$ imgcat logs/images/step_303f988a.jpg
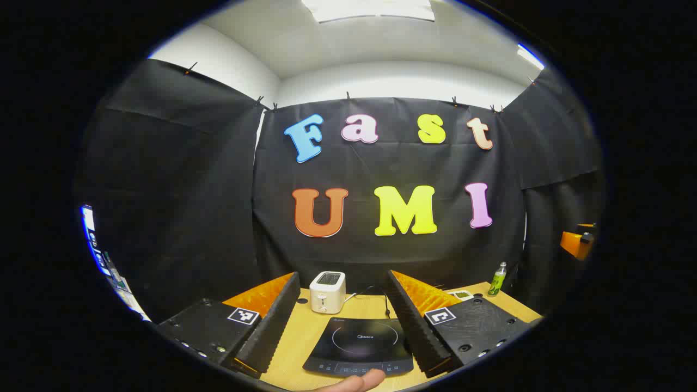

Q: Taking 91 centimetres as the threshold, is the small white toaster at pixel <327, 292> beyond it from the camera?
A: No.
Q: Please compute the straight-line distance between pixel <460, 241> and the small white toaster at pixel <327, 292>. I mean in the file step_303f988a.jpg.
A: 75.9 centimetres.
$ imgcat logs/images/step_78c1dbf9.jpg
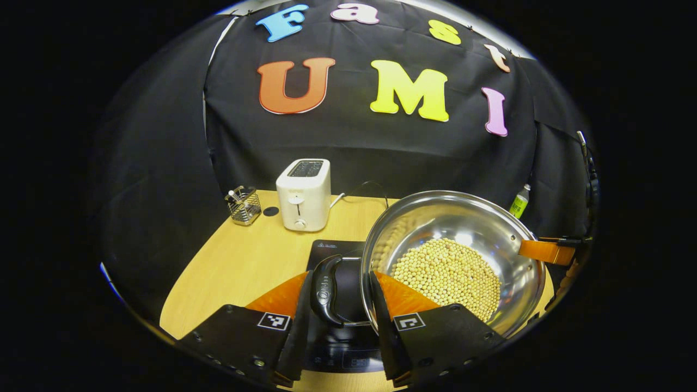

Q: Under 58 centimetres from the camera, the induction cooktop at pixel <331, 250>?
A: Yes.
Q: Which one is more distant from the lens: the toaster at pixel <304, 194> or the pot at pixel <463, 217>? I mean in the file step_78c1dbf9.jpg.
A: The toaster.
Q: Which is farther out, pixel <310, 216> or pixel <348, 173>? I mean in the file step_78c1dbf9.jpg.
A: Pixel <348, 173>.
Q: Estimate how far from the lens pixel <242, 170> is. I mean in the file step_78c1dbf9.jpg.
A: 64.7 centimetres.
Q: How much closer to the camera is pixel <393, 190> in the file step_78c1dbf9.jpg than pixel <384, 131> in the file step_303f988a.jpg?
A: 22.0 centimetres.
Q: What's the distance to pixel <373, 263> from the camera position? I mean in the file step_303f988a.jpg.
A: 86.6 centimetres.
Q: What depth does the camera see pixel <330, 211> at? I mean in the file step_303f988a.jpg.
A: 93.2 centimetres.
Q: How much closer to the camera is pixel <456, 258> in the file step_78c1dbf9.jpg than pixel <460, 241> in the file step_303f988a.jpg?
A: 59.3 centimetres.
